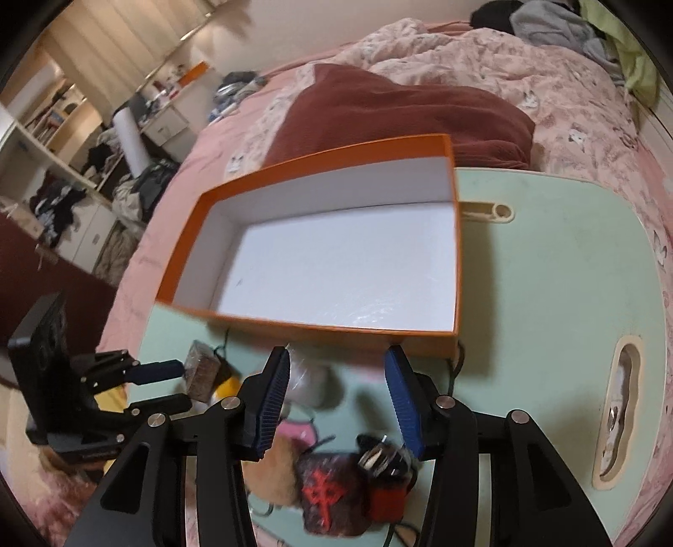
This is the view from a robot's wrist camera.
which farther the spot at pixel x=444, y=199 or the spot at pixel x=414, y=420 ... the spot at pixel x=444, y=199
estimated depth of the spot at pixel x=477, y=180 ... 0.19 m
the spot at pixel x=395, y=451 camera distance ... 0.12 m
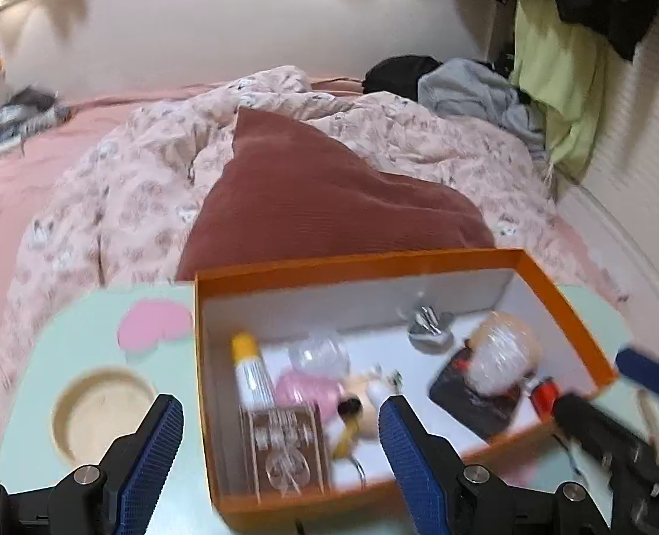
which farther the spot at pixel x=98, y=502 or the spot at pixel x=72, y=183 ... the spot at pixel x=72, y=183
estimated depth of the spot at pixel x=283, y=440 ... 0.16 m
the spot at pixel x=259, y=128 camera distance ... 0.42 m
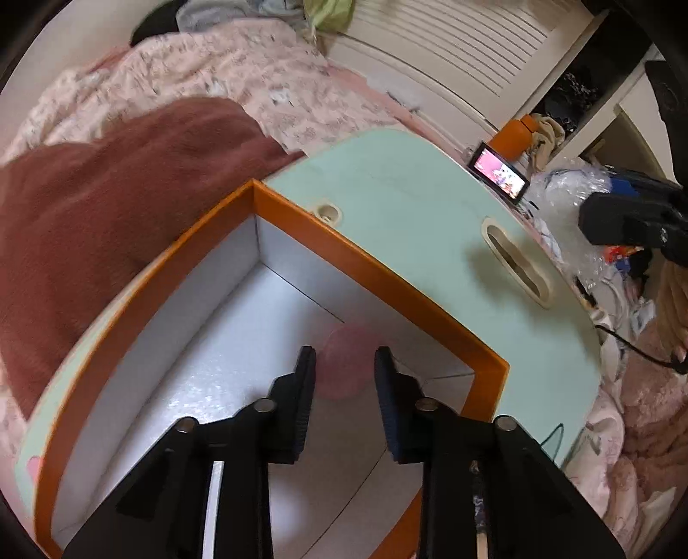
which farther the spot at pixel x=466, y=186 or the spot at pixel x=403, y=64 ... the spot at pixel x=403, y=64
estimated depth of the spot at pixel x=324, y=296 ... 0.14 m
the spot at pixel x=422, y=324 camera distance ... 0.11 m
